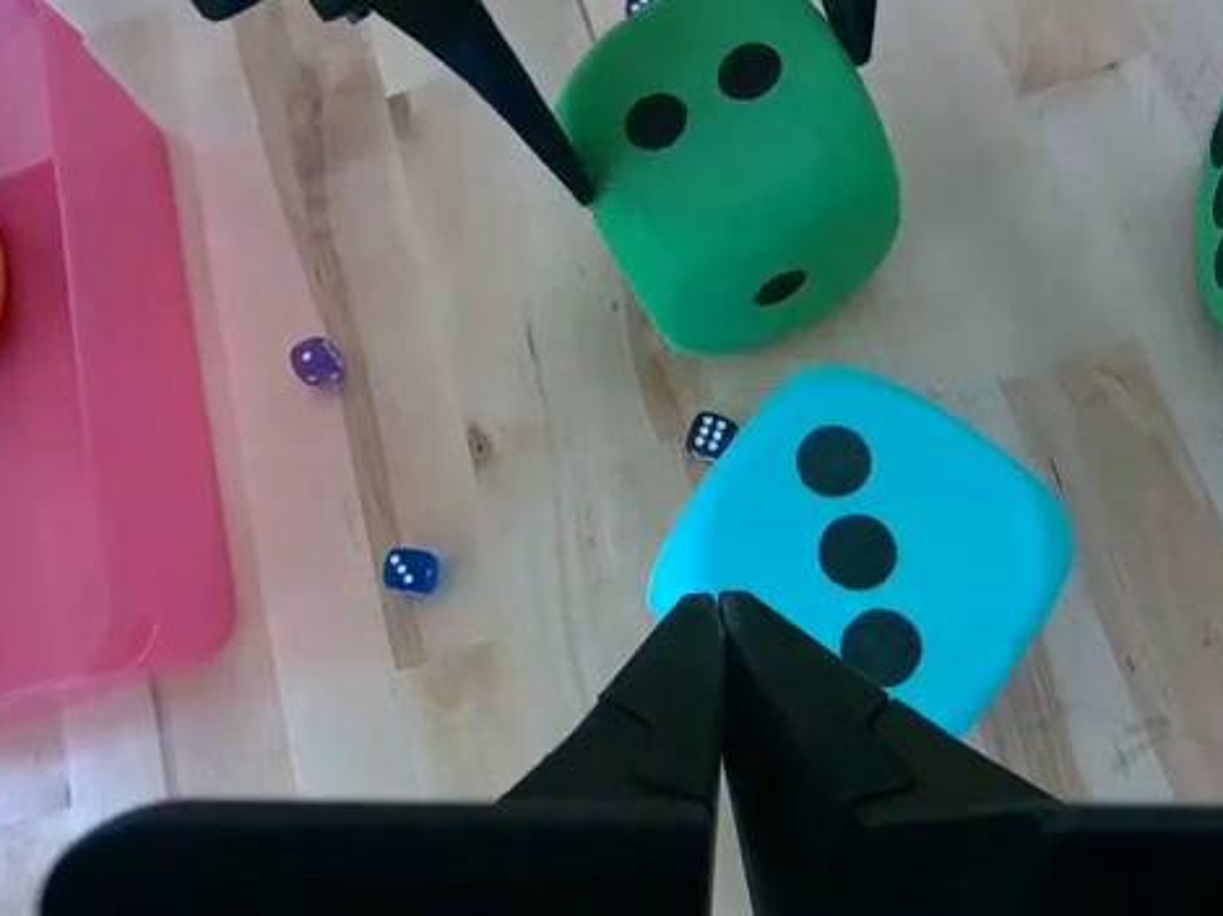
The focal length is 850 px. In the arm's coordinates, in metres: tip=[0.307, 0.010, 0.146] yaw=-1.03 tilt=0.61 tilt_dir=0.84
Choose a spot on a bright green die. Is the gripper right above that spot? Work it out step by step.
Bright green die: at (724, 128)
Where the gripper would land: (780, 651)
Error right in the image ≈ -0.005 m
Error up in the image ≈ 0.130 m
Image right, in the arm's axes = (cos(yaw), sin(yaw)) = (cos(-1.03), sin(-1.03)) = (0.515, -0.857)
Image up, in the arm's axes = (-sin(yaw), cos(yaw)) = (0.857, 0.515)
Move = error right × image right + error up × image up = -0.005 × (0.515, -0.857) + 0.130 × (0.857, 0.515) = (0.109, 0.071) m
Target = tip + move = (0.307, 0.010) + (0.109, 0.071) = (0.416, 0.081) m
Distance to move = √(0.109² + 0.071²) = 0.130 m
Lined up (within 0.02 m)? 0.130 ≥ 0.02, so no
